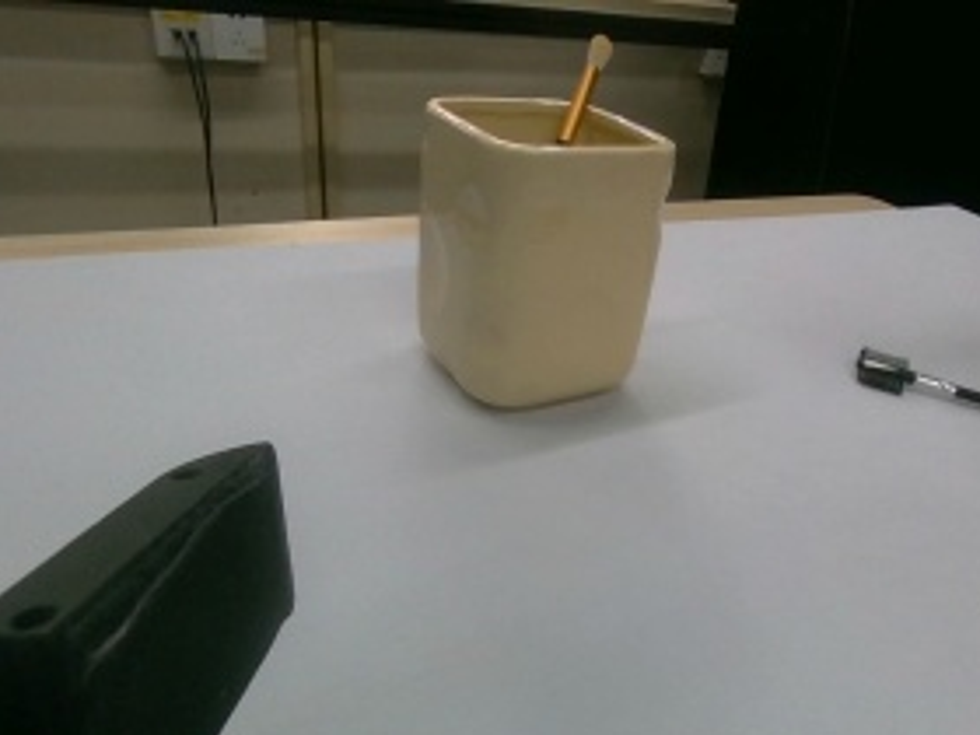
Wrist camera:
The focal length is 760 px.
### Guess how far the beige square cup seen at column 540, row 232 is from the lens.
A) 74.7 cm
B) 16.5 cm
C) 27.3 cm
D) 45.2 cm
C

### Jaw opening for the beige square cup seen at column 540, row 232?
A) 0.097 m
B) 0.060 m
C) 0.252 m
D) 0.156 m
A

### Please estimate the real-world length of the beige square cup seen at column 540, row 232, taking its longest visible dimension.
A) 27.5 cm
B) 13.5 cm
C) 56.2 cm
B

